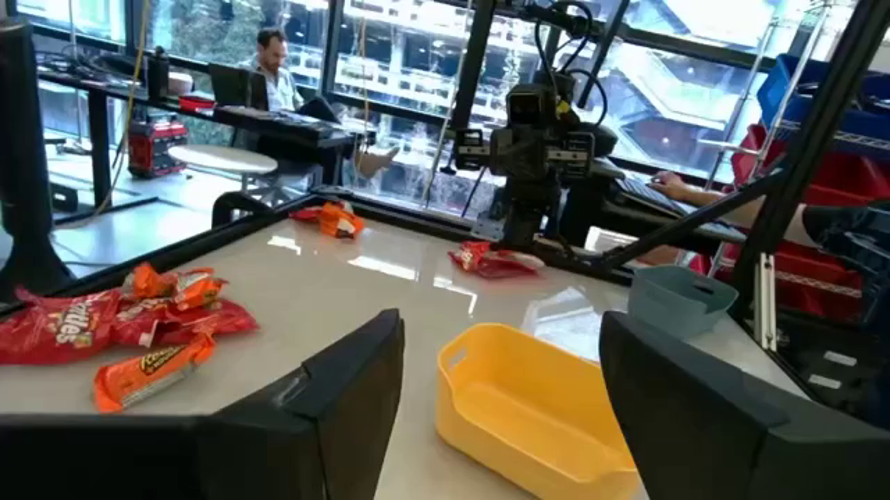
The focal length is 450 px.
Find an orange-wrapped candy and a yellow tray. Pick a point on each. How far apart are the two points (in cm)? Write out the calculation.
Orange-wrapped candy: pixel (134, 379), depth: about 29.7 cm
Yellow tray: pixel (523, 409), depth: about 37.4 cm
Offset across the image: about 27.5 cm
Depth offset = 37.4 - 29.7 = 7.7 cm
Total distance = sqrt(offset across the image^2 + depth offset^2) = sqrt(27.5^2 + 7.7^2) = 28.6 cm
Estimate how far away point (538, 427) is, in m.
0.358
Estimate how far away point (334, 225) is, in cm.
66.5
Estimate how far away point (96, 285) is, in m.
0.394
